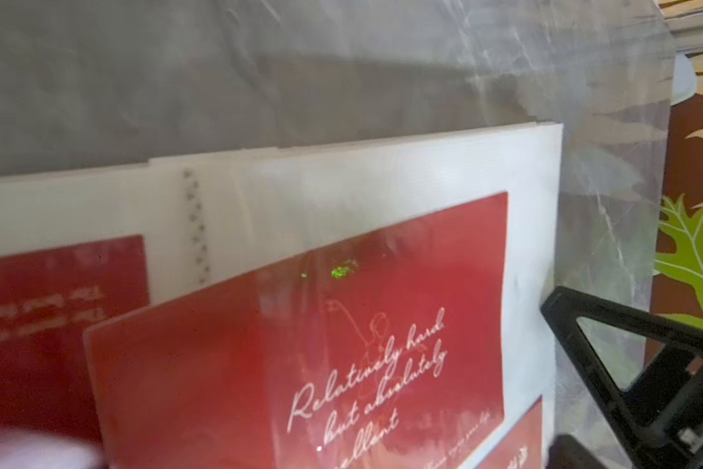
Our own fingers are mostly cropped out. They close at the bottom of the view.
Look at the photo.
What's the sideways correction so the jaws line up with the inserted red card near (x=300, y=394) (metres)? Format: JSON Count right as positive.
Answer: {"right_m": -0.015}
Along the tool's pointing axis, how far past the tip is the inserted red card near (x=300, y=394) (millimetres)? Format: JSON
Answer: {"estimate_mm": 15}
